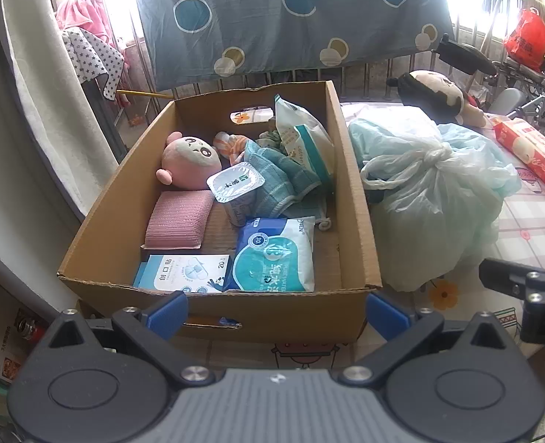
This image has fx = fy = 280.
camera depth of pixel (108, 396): 1.7 inches.
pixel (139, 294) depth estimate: 7.5 inches.
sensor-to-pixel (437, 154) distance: 8.8 inches.
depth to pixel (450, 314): 9.5 inches.
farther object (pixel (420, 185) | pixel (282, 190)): Pixel (282, 190).
